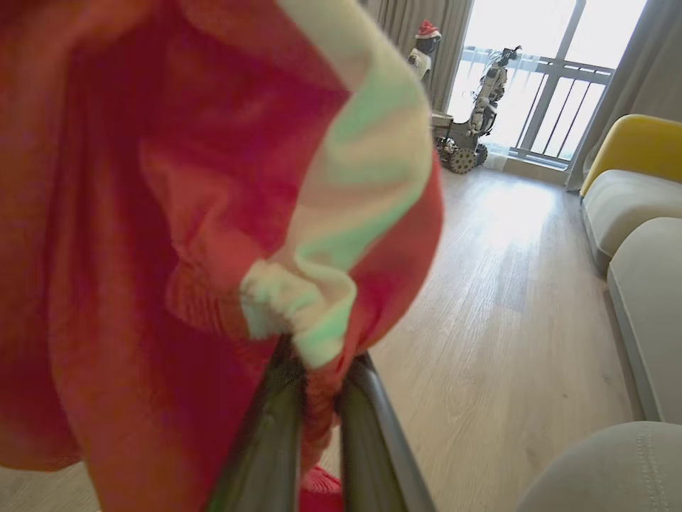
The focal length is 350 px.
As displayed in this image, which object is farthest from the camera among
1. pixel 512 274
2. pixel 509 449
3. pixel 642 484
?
pixel 512 274

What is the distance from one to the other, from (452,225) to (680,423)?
4.203ft

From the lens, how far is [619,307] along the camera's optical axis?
4.008 feet

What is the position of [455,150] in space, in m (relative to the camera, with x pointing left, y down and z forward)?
(-0.994, -0.921, 3.139)

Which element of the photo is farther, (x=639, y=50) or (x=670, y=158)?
(x=639, y=50)

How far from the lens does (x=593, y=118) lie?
3.103 metres

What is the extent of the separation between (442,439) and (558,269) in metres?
1.204

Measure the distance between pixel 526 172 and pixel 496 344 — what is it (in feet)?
9.615

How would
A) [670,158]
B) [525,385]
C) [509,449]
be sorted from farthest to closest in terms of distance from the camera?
1. [670,158]
2. [525,385]
3. [509,449]

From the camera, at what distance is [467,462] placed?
694 millimetres

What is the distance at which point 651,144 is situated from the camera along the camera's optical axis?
224.8 centimetres

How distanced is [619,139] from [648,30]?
1168 millimetres

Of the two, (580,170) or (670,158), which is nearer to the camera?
(670,158)

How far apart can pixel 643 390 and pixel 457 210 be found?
1.367m

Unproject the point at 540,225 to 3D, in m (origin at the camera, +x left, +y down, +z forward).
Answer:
(-1.178, -0.183, 2.159)

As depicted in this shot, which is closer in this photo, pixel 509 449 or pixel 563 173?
pixel 509 449

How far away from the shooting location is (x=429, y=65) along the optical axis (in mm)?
2942

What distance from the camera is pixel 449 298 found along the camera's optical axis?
4.035 ft

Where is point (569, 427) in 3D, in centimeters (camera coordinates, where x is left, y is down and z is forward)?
(-51.4, 38.7, 82.1)

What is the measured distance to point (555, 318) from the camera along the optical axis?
123.4 centimetres

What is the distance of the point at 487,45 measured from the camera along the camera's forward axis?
325.2 cm

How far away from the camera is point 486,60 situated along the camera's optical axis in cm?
328.1

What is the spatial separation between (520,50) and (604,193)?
69.38 inches
